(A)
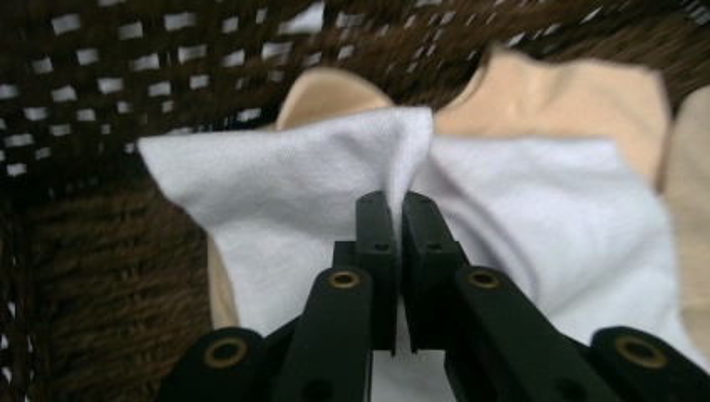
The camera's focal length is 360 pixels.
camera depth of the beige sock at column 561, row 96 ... 18.3 centimetres
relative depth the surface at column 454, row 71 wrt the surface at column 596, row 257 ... 6.4 centimetres
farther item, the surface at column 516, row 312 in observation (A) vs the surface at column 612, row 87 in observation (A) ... the surface at column 612, row 87 in observation (A)
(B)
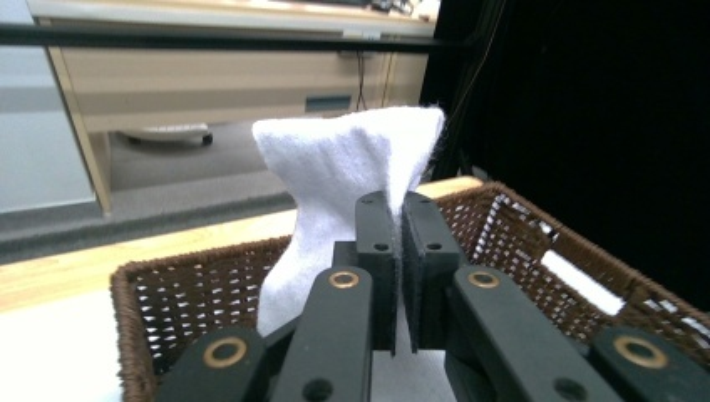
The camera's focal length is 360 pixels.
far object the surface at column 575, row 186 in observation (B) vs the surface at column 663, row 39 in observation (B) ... the surface at column 575, row 186 in observation (B)
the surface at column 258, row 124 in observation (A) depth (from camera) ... 17.2 centimetres
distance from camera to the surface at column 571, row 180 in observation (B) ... 135.5 centimetres
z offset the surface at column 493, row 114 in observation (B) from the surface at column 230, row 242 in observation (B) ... 115.0 centimetres
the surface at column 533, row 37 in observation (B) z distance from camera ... 139.6 centimetres
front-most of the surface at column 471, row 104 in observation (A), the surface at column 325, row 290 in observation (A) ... the surface at column 325, row 290 in observation (A)
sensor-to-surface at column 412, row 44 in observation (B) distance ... 130.8 centimetres
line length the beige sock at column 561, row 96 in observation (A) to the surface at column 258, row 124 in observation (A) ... 15.1 centimetres
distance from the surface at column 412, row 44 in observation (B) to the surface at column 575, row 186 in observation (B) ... 79.8 centimetres
